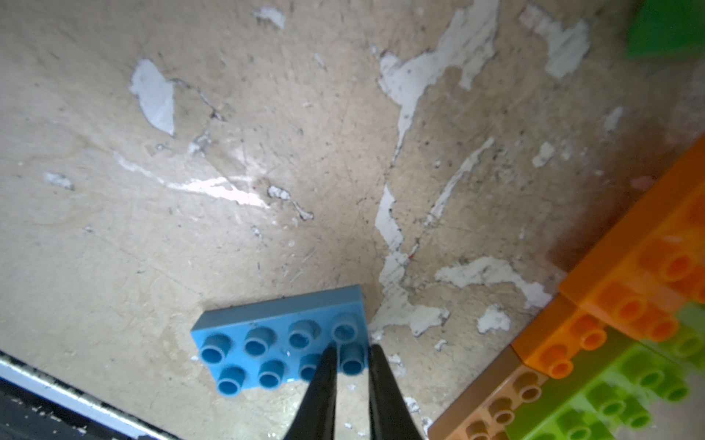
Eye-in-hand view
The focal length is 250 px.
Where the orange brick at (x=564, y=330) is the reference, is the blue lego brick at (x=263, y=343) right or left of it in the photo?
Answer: Left.
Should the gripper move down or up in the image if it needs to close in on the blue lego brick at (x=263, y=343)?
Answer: Up.
